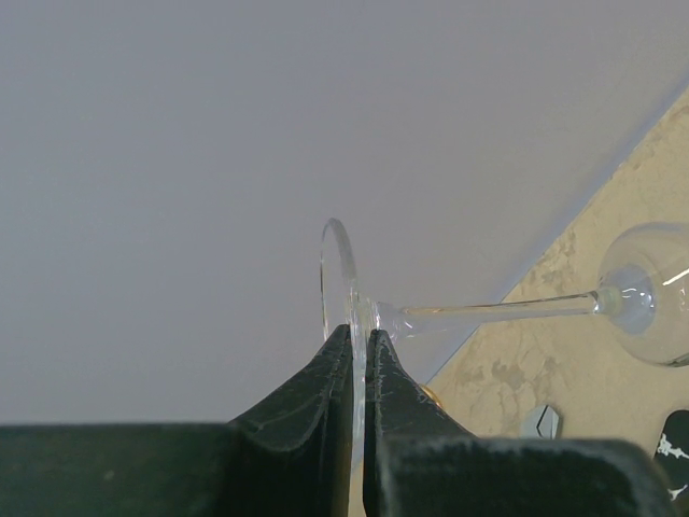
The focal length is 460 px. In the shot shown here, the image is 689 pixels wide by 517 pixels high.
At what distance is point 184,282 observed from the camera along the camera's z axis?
439mm

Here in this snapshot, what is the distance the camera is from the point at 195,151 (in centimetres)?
37.4

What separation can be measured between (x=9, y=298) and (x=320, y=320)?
27.5 centimetres

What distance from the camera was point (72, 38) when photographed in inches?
12.37

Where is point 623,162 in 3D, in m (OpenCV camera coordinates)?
(0.319, -0.110, 0.498)

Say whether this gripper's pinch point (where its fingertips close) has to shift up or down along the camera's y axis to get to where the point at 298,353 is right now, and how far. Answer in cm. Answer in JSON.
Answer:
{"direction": "down", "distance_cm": 8.3}

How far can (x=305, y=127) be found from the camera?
0.386 metres

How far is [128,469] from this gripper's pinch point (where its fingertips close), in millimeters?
118

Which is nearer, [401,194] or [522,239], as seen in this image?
[401,194]

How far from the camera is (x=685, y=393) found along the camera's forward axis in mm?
377

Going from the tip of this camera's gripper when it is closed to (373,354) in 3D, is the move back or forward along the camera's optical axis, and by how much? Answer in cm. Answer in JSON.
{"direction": "back", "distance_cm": 3.1}

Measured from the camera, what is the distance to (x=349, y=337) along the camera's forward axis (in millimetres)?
133

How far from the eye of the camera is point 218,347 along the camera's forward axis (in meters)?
0.493

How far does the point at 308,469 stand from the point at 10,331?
464 mm

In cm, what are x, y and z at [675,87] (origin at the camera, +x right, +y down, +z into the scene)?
(36.0, -18.6, 46.9)

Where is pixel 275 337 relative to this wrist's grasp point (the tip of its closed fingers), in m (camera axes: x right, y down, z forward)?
(-0.080, 0.060, 0.361)

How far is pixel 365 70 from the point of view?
372 millimetres

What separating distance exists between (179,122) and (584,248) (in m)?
0.431

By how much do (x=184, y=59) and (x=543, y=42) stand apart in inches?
11.89

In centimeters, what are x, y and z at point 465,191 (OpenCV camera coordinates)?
(12.6, -7.0, 47.1)

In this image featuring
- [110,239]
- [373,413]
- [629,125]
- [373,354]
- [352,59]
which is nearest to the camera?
[373,413]

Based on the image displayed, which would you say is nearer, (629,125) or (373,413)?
(373,413)

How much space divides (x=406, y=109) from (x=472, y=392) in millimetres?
353

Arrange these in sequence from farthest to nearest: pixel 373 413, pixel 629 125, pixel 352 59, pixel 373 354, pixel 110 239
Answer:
1. pixel 629 125
2. pixel 110 239
3. pixel 352 59
4. pixel 373 354
5. pixel 373 413

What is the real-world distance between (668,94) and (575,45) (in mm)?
153

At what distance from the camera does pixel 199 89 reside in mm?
350

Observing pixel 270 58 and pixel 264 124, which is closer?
pixel 270 58
